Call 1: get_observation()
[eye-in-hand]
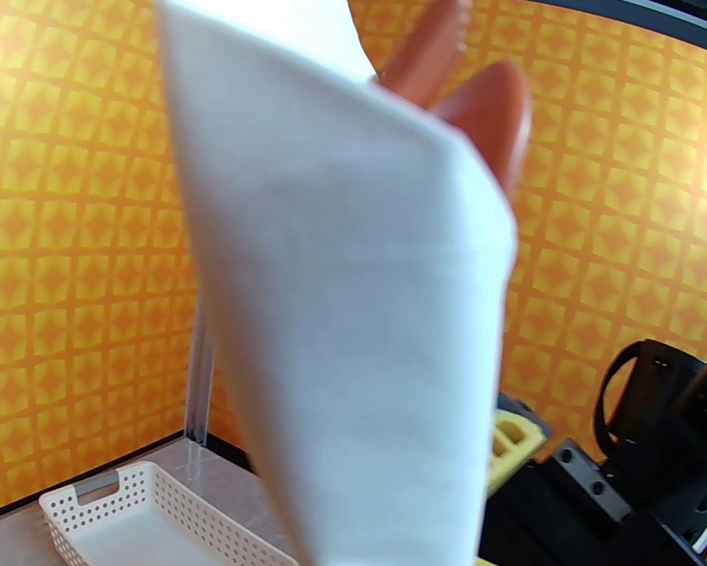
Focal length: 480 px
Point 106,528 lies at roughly 530 millimetres from the camera.
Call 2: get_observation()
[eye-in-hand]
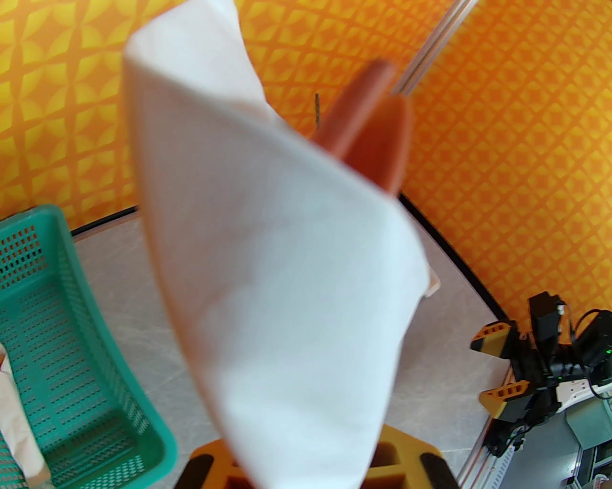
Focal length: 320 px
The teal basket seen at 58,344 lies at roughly 307 millimetres from the camera.
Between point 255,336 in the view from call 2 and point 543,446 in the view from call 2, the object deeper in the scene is point 543,446 in the view from call 2.
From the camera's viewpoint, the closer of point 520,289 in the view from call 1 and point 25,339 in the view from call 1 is point 25,339 in the view from call 1.
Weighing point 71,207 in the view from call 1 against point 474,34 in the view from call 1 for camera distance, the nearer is point 71,207 in the view from call 1.
